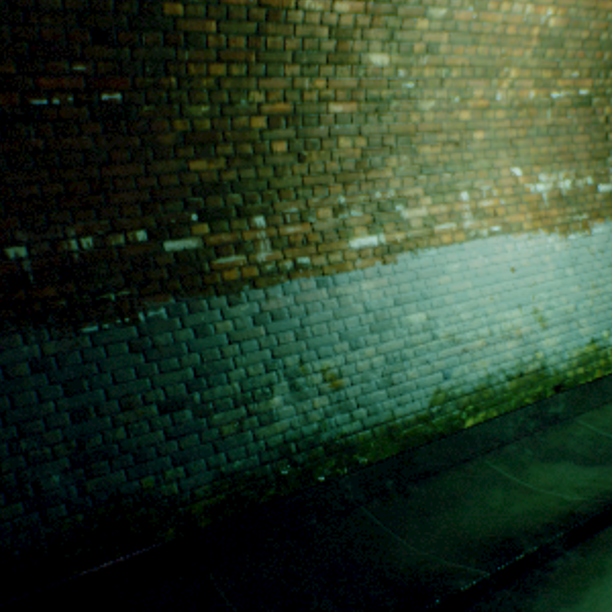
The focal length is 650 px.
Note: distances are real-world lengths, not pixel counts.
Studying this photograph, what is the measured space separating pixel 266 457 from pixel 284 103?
9.00 feet

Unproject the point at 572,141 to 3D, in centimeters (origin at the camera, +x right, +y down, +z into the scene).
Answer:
(289, -175, 703)

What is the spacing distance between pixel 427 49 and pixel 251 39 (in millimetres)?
1696

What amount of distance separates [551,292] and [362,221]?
2322 mm

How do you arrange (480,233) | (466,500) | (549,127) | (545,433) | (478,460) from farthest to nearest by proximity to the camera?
(549,127) > (480,233) > (545,433) > (478,460) > (466,500)

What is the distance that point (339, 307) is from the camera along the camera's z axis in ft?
17.6

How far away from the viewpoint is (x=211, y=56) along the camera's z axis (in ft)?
15.9

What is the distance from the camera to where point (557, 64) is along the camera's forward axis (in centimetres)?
668

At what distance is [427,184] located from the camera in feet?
19.7

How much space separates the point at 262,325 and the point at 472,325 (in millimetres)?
2118

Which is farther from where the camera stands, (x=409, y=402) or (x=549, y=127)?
(x=549, y=127)

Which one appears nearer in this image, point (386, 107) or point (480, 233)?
point (386, 107)

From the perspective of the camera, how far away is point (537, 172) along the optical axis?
22.1 feet

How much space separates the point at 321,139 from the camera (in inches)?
215

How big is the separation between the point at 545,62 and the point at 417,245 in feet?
8.07

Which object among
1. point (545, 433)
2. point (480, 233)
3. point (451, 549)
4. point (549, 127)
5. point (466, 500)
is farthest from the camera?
point (549, 127)

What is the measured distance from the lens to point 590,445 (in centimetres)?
557

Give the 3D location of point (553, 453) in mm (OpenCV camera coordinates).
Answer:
(2167, 1296, 5478)

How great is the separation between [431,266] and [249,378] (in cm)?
207

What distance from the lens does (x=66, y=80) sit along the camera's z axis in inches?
174

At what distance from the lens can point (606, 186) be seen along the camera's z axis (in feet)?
23.9

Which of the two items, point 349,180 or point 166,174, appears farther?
point 349,180

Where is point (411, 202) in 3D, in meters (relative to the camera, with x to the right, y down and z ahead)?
(0.96, -0.91, 5.90)
